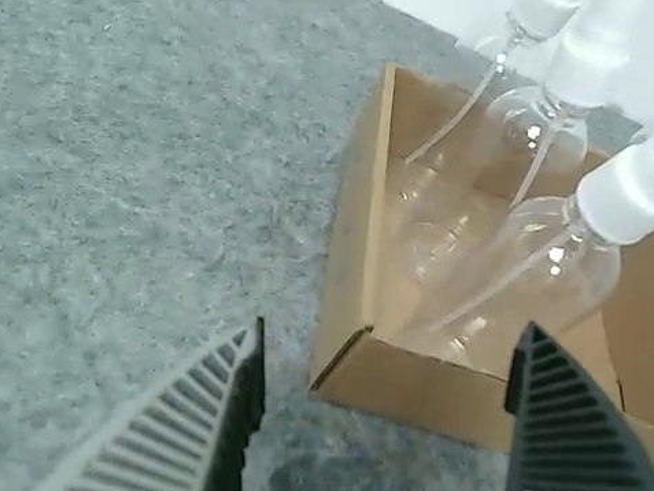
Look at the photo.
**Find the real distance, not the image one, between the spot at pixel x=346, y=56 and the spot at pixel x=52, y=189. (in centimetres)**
20.3 cm or so.

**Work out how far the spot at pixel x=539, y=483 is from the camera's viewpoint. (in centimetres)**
Maybe 8.5 cm.

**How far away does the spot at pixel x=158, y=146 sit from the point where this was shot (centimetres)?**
Estimated at 29.2 cm.

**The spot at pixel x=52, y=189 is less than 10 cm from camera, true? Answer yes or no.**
No

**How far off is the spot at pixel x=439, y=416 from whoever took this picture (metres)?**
Somewhere near 0.237 m.

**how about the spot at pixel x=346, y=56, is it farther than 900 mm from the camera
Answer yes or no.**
No

